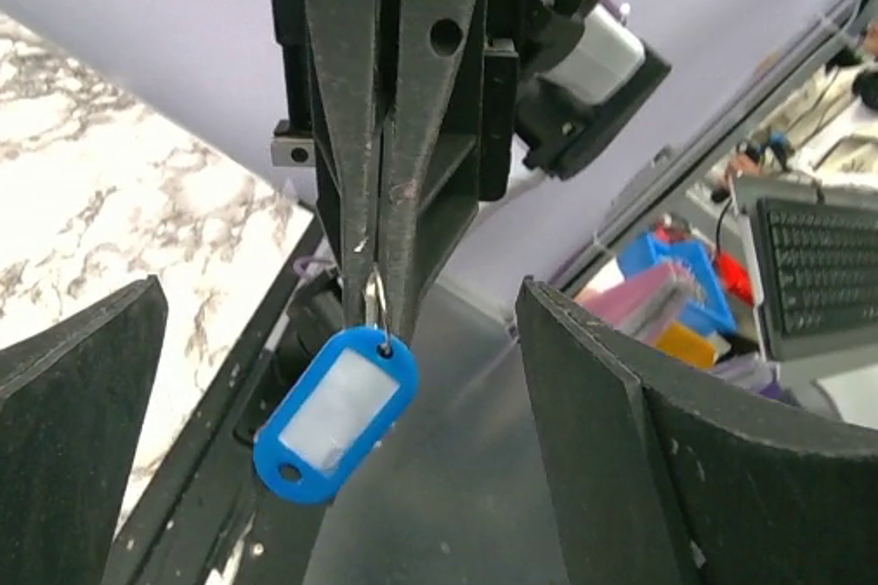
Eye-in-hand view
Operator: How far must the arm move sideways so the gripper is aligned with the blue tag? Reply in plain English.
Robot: Measured sideways from the fingers, the position of the blue tag is 0.4 cm right.
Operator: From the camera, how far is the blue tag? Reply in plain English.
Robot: Relative to the camera, the blue tag sits at a depth of 14.6 cm.
